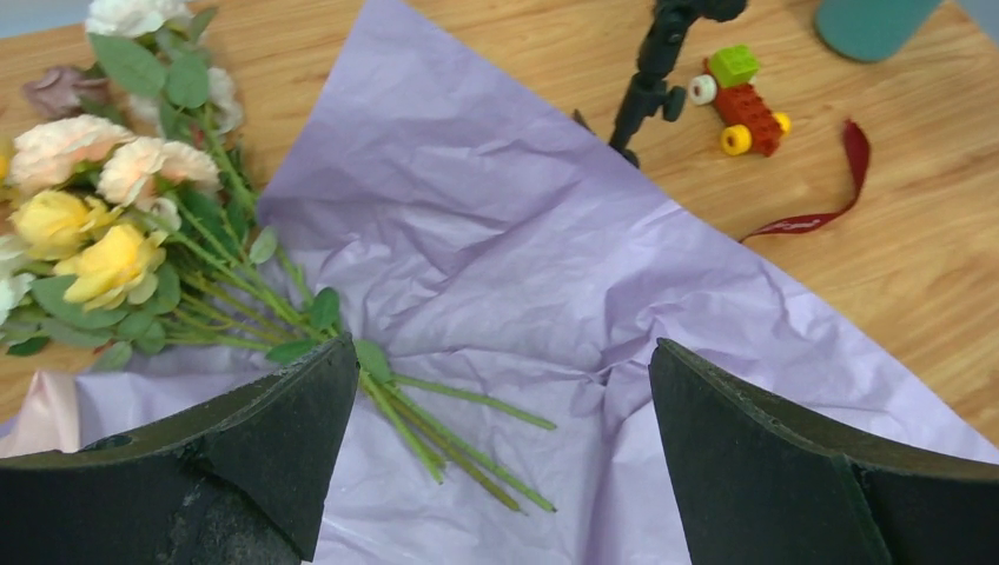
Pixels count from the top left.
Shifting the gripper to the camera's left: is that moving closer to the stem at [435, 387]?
yes

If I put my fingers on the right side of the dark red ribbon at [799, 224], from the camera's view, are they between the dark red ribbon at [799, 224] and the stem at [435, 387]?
no

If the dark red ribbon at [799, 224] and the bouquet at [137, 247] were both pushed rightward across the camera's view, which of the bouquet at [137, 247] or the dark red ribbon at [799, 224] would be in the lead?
the dark red ribbon

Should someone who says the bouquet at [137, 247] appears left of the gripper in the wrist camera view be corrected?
no

